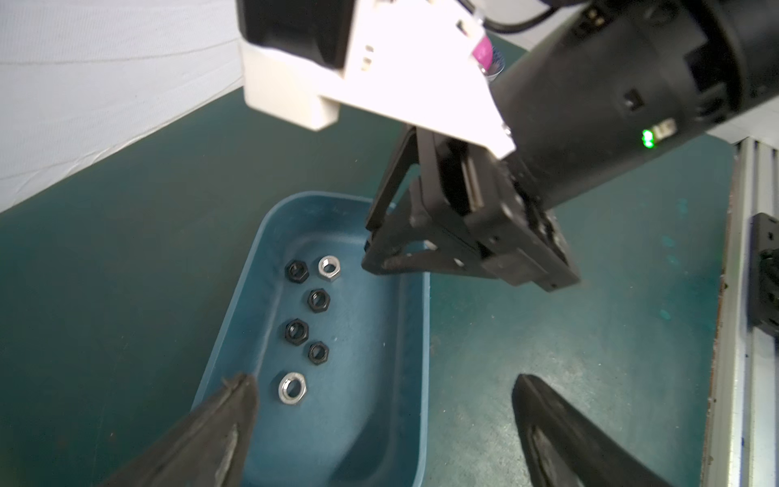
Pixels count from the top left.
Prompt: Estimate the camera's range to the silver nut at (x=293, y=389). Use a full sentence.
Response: As far as I can tell, the silver nut at (x=293, y=389) is 25.7 centimetres from the camera.

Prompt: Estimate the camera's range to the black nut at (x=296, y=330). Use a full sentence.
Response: As far as I can tell, the black nut at (x=296, y=330) is 28.0 centimetres from the camera.

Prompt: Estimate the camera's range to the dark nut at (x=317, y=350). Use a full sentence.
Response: As far as I can tell, the dark nut at (x=317, y=350) is 27.5 centimetres from the camera.

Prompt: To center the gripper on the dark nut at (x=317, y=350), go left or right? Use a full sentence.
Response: In the photo, the dark nut at (x=317, y=350) is found to the left of the gripper.

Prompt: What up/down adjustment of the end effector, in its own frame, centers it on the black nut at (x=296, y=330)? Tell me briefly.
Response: It's 11.9 centimetres down in the gripper's frame.

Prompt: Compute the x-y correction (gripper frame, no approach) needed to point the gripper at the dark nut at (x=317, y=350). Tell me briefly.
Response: Shift 6.8 centimetres to the left and 13.2 centimetres down.

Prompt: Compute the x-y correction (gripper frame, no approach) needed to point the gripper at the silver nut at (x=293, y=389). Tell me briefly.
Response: Shift 8.6 centimetres to the left and 14.9 centimetres down.

